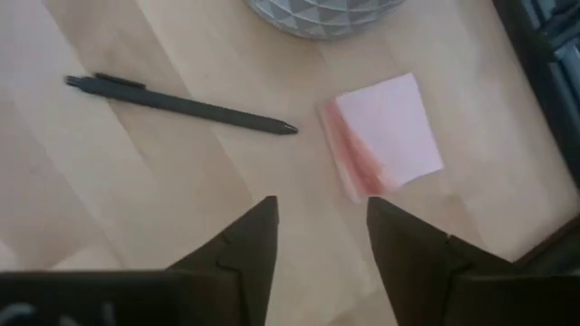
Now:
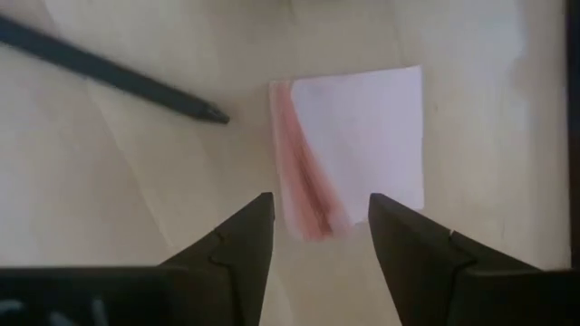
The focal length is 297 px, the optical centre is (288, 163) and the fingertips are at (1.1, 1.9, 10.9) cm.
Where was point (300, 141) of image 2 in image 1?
[347, 135]
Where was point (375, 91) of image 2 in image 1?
[388, 93]
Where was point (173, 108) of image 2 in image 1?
[263, 129]
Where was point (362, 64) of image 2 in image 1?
[375, 78]
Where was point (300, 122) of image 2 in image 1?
[346, 122]
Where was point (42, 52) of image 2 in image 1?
[174, 109]
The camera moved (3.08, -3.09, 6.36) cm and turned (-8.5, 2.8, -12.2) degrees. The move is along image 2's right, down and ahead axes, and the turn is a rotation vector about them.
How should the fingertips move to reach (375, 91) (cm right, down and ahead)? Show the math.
Same point in image 1: (388, 93)
Lens distortion: small
Without the rotation = (388, 93) rotated by (8.5, -2.8, 12.2) degrees = (393, 69)
Disparity in y = 69 − 91 = -22 px
Pixels from centre = 69 − 163 = -94 px
Depth = (focal length × move down − pixels from centre × move ahead) ÷ disparity = (297 × (-3.09) − (-94) × 6.36) ÷ (-22) = (-917.73 − (-597.84)) ÷ (-22) = -319.89 ÷ (-22) = 14.5 cm
Right of the camera = (x − centre x) × depth ÷ focal length = (375 − 288) × 14.5 ÷ 297 = 4.2 cm
Down from the camera = (y − centre y) × depth ÷ focal length = (91 − 163) × 14.5 ÷ 297 = -3.5 cm
From the fingertips = (right, down, depth) − fingertips = (4.2, -3.5, 14.5) − (1.1, 1.9, 10.9) = (3.1, -5.4, 3.6) cm
Between the fingers? no
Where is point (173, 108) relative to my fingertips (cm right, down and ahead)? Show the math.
Same point in image 1: (263, 129)
Lens distortion: small
Without the rotation = (263, 129) rotated by (8.5, -2.8, 12.2) degrees = (260, 77)
Disparity in x = 260 − 173 = 87 px
Pixels from centre = 260 − 288 = -28 px
Depth = (focal length × move right − pixels from centre × move ahead) ÷ disparity = (297 × 3.08 − (-28) × 6.36) ÷ 87 = (914.76 − (-178.08)) ÷ 87 = 1092.84 ÷ 87 = 12.6 cm
Right of the camera = (x − centre x) × depth ÷ focal length = (173 − 288) × 12.6 ÷ 297 = -4.9 cm
Down from the camera = (y − centre y) × depth ÷ focal length = (108 − 163) × 12.6 ÷ 297 = -2.3 cm
From the fingertips = (right, down, depth) − fingertips = (-4.9, -2.3, 12.6) − (1.1, 1.9, 10.9) = (-6.0, -4.2, 1.7) cm
Between the fingers? no
